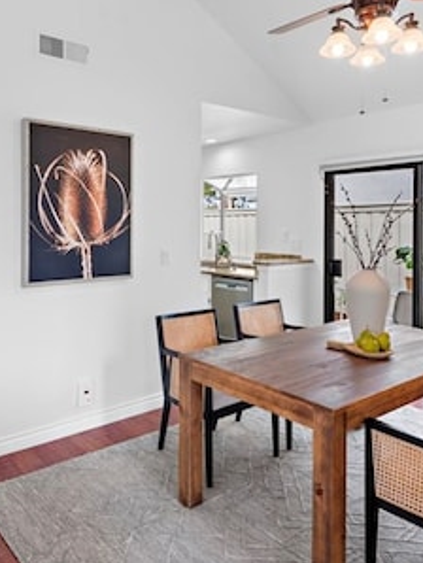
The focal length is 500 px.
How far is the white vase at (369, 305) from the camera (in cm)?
255.1
